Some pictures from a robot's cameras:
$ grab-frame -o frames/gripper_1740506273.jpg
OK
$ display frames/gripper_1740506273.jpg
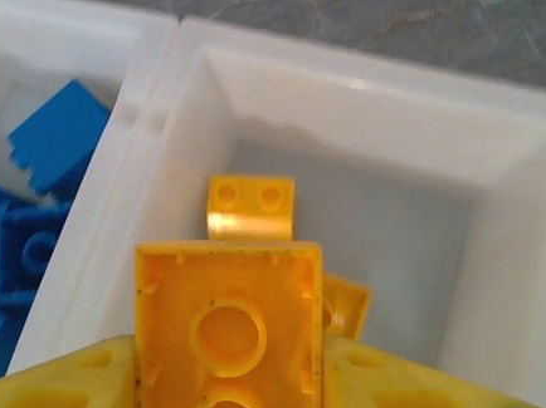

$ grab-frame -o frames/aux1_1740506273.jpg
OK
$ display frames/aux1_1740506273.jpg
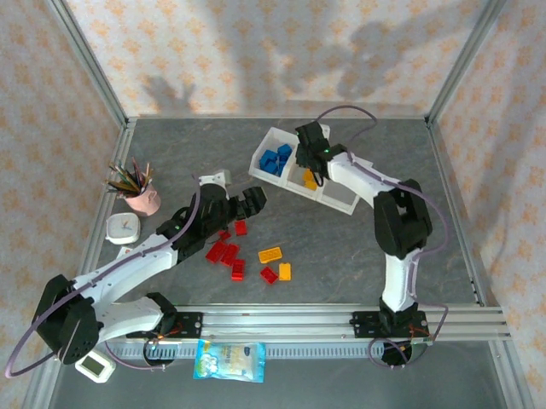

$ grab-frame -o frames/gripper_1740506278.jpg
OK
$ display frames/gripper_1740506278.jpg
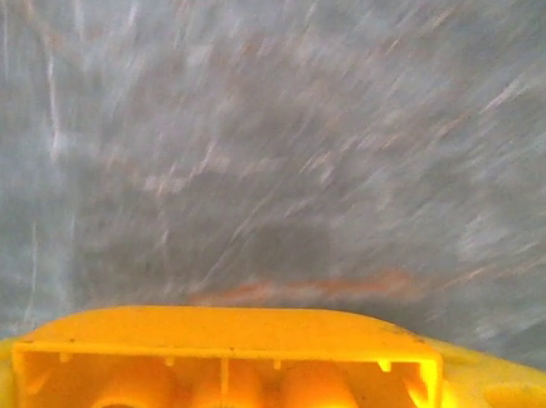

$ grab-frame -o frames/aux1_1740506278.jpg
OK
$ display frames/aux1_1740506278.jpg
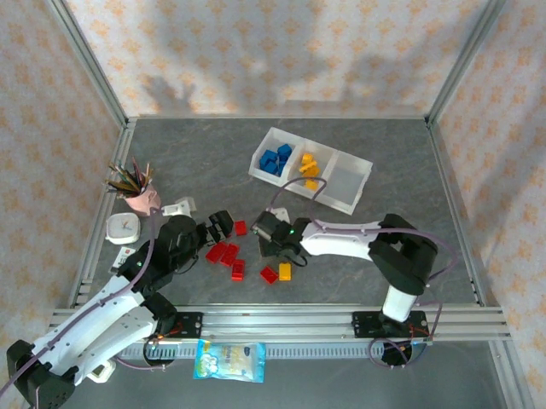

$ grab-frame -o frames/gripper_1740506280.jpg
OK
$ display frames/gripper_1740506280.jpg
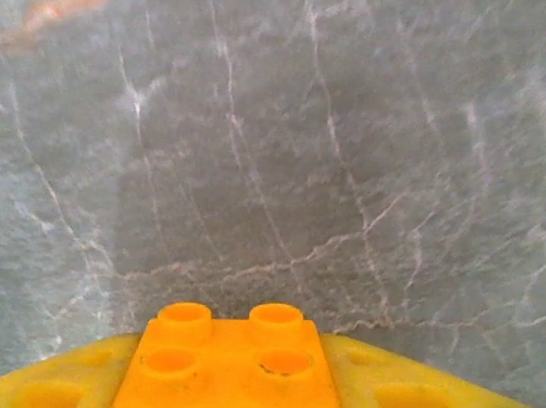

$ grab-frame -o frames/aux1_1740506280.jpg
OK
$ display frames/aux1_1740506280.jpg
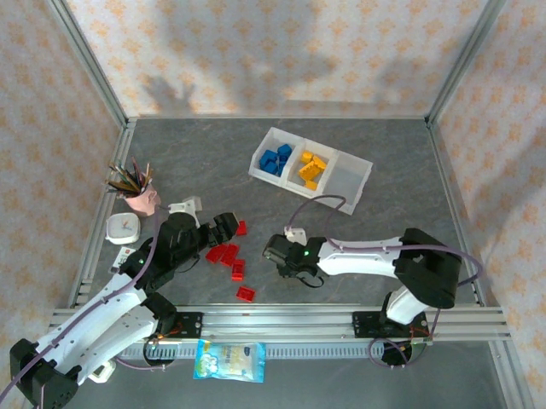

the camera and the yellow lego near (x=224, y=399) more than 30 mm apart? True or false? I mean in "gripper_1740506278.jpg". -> true
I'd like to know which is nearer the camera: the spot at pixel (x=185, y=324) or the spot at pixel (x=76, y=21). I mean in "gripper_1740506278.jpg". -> Of the two, the spot at pixel (x=185, y=324) and the spot at pixel (x=76, y=21), the one nearest the camera is the spot at pixel (x=185, y=324).
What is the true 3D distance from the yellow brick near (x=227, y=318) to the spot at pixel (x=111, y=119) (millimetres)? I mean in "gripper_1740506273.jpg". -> Measured point to point, the yellow brick near (x=227, y=318) and the spot at pixel (x=111, y=119) are 85 mm apart.
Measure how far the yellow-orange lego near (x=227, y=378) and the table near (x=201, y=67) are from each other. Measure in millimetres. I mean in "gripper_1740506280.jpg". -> The distance of the yellow-orange lego near (x=227, y=378) from the table near (x=201, y=67) is about 61 mm.
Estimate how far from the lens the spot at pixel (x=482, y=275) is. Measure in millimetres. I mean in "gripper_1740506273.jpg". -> In camera coordinates, the spot at pixel (x=482, y=275) has a depth of 174 mm.
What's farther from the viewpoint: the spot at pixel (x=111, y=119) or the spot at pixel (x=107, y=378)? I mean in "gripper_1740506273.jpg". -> Checking the spot at pixel (x=111, y=119) against the spot at pixel (x=107, y=378), the farther from the camera turns out to be the spot at pixel (x=111, y=119).
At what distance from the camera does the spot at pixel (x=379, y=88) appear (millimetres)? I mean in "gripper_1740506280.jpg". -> From the lens, the spot at pixel (x=379, y=88) is about 98 mm away.
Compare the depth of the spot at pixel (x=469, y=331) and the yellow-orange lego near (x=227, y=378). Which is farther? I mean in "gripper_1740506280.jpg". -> Given the spot at pixel (x=469, y=331) and the yellow-orange lego near (x=227, y=378), the farther one from the lens is the spot at pixel (x=469, y=331).
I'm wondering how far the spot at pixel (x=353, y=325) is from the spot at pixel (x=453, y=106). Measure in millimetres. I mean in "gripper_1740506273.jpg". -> The distance from the spot at pixel (x=453, y=106) to the spot at pixel (x=353, y=325) is 81 mm.
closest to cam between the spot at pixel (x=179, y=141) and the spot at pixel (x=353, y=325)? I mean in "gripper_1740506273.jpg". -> Comparing the spot at pixel (x=179, y=141) with the spot at pixel (x=353, y=325), the nearer to the camera is the spot at pixel (x=179, y=141).
